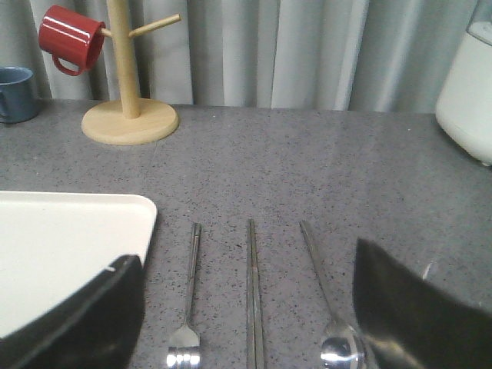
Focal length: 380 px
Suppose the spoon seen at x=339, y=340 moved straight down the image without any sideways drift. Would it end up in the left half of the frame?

No

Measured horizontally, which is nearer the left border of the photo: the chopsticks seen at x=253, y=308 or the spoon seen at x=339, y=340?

The chopsticks

